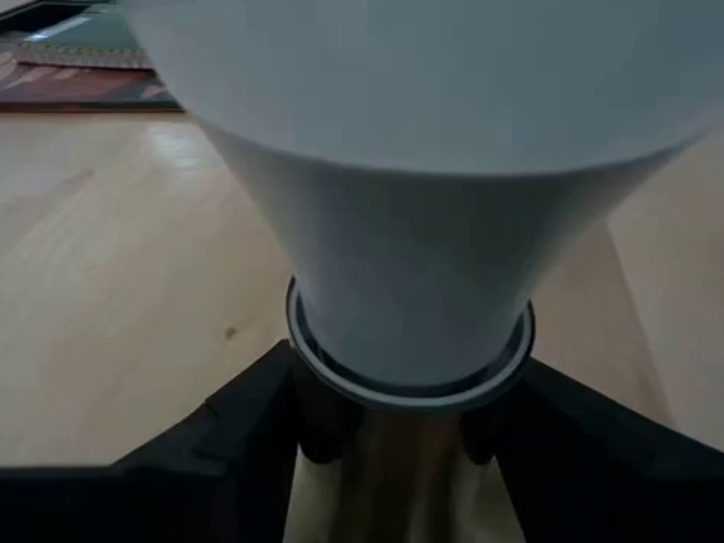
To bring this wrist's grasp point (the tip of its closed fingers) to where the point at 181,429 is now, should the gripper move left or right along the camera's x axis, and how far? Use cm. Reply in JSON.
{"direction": "left", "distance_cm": 3.1}

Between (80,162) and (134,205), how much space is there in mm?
61

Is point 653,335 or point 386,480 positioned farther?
point 653,335

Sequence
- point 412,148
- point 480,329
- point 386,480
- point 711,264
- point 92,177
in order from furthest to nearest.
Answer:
point 92,177, point 711,264, point 386,480, point 480,329, point 412,148

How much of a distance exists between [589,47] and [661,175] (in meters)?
0.254

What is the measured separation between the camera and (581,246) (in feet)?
0.702

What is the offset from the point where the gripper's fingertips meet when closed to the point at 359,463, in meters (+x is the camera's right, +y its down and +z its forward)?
(-0.007, 0.034, 0.027)

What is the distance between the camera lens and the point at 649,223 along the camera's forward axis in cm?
22.6

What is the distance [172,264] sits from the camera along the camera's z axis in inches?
7.85

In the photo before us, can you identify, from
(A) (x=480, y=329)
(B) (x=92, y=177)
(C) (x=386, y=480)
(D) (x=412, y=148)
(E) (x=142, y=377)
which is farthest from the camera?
(B) (x=92, y=177)

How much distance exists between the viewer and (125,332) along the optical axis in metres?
0.172

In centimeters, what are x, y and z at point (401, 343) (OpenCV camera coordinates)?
(0.6, 1.0, 6.9)

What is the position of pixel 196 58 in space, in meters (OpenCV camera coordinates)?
(-0.016, -0.021, 0.047)

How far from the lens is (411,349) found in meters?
0.070

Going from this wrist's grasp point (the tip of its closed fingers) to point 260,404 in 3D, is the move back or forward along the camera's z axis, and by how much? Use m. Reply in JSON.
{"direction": "back", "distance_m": 0.037}

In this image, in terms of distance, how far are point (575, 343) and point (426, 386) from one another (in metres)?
0.114

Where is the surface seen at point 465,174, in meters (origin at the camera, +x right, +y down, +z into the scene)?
(0.009, -0.009, 0.043)

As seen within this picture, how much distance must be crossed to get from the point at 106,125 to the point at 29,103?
0.212ft

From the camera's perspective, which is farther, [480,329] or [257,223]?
[257,223]

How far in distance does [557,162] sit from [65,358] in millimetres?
173

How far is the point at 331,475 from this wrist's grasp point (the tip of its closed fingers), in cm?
4.7

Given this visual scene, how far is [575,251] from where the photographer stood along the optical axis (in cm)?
21.2

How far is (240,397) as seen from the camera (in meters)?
0.075

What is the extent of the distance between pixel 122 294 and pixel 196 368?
0.167ft

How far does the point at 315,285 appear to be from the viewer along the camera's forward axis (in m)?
0.067

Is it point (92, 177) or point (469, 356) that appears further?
point (92, 177)

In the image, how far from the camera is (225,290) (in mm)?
189
